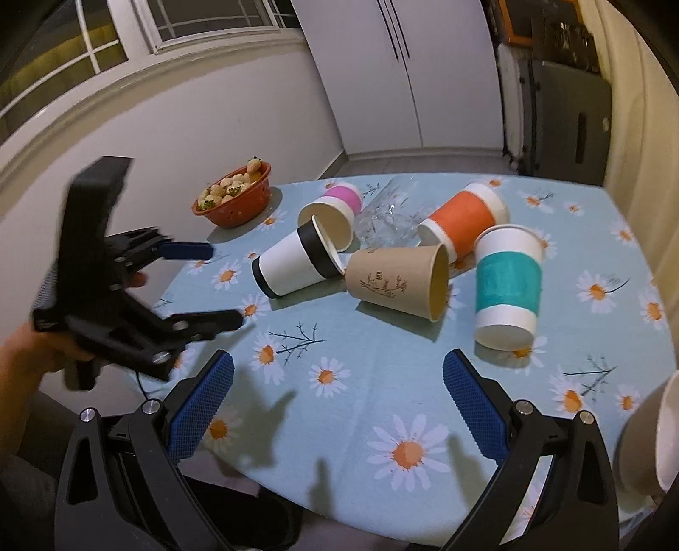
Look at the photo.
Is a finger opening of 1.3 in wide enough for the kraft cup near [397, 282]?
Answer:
no
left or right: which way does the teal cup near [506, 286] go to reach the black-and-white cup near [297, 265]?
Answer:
left
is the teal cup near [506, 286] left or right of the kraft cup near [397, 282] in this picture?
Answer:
right
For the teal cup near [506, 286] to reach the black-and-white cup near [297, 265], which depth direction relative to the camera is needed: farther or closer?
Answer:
farther
